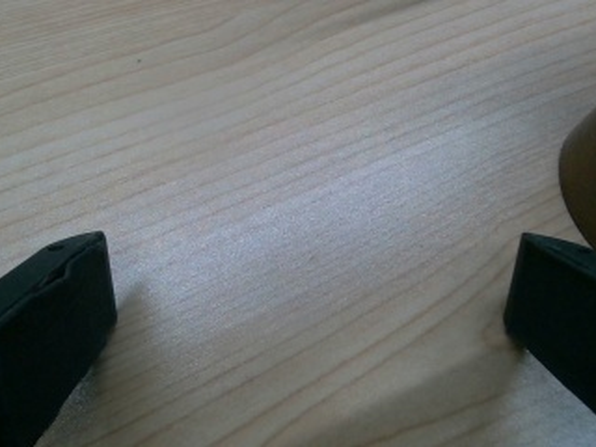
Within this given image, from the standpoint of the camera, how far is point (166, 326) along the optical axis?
0.09m

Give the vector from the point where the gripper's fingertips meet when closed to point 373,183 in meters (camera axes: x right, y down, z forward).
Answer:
(0.020, -0.019, 0.001)

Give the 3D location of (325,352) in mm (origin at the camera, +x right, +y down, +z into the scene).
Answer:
(6, 30, 94)

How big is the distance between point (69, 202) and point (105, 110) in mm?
33

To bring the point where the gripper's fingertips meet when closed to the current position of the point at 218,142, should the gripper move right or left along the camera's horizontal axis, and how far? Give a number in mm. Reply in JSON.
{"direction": "left", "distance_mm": 25}

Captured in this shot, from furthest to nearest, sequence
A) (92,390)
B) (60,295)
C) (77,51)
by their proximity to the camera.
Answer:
(77,51) > (92,390) > (60,295)

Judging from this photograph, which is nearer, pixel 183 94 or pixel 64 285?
pixel 64 285

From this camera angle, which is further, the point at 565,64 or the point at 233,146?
the point at 565,64

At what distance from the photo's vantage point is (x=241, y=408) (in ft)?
0.29

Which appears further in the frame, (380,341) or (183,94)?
(183,94)

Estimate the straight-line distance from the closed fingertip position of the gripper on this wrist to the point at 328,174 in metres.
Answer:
0.02

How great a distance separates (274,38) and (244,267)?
3.30 inches

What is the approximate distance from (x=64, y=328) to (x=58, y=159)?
0.07 m

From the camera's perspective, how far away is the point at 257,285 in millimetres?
100

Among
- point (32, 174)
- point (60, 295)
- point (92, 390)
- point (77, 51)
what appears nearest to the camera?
point (60, 295)

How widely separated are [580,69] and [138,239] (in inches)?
5.92

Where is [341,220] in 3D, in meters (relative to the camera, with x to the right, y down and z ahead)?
(0.011, -0.001, 0.109)

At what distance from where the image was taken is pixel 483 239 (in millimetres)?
110

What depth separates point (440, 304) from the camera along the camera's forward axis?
0.331ft

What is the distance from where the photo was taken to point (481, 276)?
10.5cm

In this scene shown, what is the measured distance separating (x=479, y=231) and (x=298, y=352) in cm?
5.8

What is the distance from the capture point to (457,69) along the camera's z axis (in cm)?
13.7

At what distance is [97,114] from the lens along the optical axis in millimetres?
120

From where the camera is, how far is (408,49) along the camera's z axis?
0.460 feet

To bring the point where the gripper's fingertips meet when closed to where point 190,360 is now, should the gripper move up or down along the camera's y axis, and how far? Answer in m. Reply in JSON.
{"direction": "down", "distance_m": 0.024}

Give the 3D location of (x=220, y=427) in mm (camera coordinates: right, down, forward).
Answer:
(-17, 44, 85)

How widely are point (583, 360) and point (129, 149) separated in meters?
0.12
